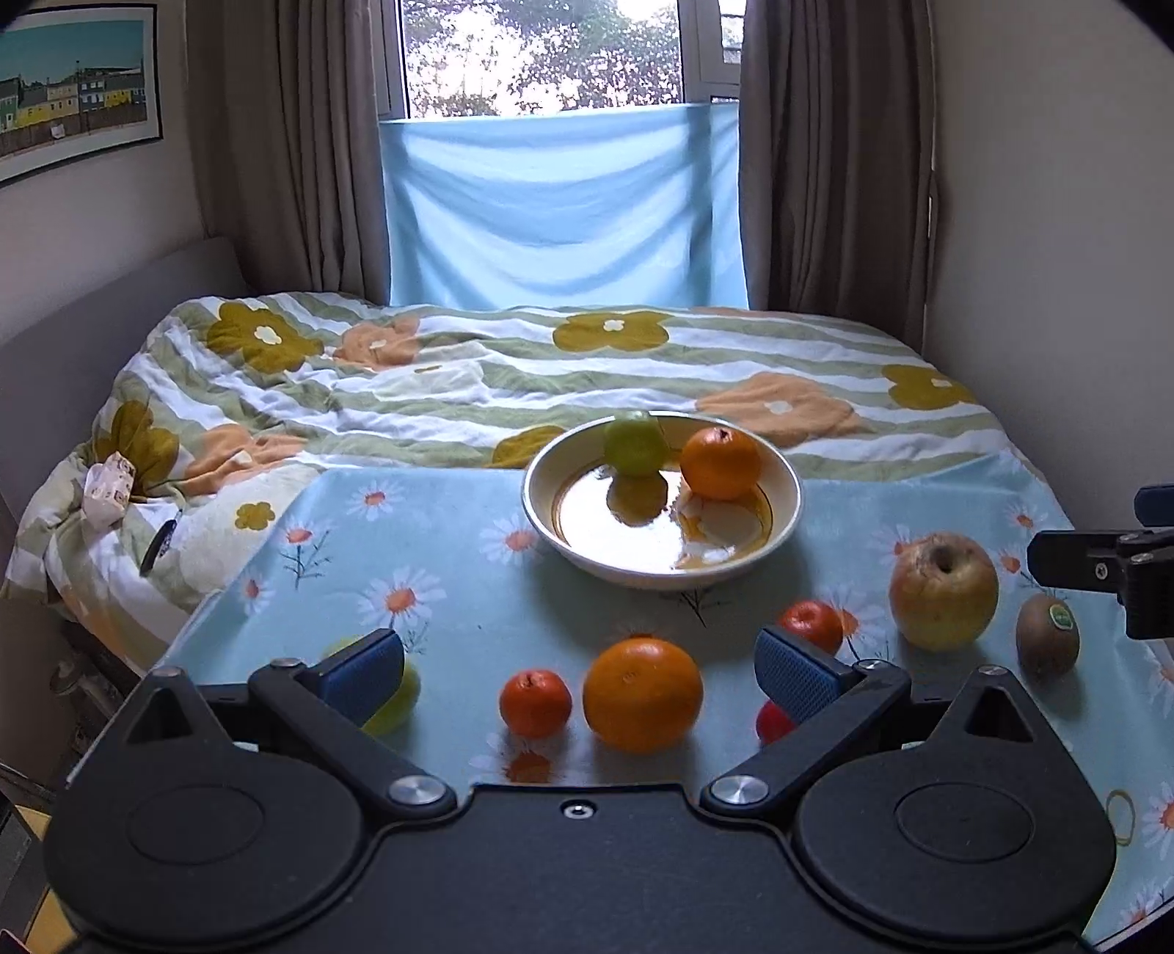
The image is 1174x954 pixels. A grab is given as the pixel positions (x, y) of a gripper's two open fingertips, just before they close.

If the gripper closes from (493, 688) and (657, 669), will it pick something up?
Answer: No

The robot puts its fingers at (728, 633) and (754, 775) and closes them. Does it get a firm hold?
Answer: No

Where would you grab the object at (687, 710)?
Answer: [[564, 704], [721, 710]]

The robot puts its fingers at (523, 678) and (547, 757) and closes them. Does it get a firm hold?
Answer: Yes

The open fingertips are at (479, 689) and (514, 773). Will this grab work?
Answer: No

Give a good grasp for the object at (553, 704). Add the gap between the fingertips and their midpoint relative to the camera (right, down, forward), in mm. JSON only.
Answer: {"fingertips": [[522, 667], [563, 767]], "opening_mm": 68, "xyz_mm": [-20, 107, 272]}

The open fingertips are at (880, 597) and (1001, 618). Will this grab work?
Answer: Yes

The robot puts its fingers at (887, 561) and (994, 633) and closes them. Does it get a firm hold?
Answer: Yes

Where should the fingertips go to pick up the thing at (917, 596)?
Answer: [[882, 565], [999, 631]]

